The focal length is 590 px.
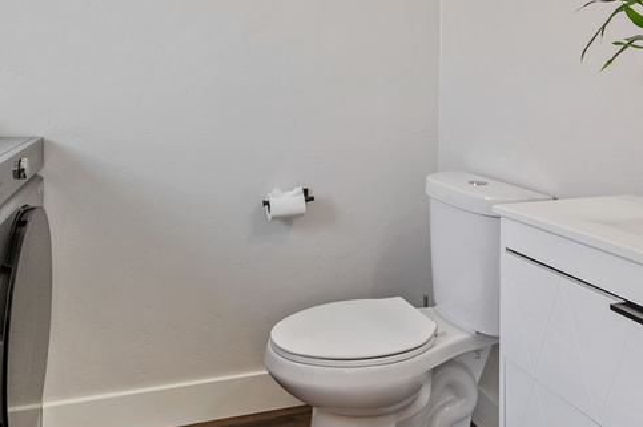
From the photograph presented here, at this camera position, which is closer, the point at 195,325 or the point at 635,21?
the point at 635,21

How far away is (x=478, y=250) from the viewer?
5.44ft

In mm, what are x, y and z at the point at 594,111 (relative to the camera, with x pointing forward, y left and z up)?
(1488, -696, 267)

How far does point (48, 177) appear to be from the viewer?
5.90 feet

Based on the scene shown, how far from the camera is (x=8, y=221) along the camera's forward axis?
52.7 inches

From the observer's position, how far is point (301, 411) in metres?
2.17

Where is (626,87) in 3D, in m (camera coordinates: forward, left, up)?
(1.39, -0.73, 0.31)

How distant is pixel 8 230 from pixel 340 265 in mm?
1134

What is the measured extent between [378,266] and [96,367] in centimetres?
100

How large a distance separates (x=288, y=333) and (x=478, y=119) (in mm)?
938

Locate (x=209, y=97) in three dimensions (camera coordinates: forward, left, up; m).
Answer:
(1.90, 0.37, 0.39)

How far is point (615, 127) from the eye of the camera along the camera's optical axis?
1431 millimetres

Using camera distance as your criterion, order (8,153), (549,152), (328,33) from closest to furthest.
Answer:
(8,153), (549,152), (328,33)

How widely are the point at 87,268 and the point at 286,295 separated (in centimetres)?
67

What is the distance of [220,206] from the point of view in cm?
199

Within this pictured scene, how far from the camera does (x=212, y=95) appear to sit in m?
1.90

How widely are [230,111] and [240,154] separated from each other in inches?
6.0

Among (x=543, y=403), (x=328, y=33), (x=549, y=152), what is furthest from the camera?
(x=328, y=33)

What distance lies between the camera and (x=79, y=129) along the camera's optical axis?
1796 mm

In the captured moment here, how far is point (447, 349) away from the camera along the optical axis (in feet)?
5.48

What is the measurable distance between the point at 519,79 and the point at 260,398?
1.37 metres

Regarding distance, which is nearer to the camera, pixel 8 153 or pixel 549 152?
pixel 8 153

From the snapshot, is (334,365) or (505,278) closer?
(505,278)
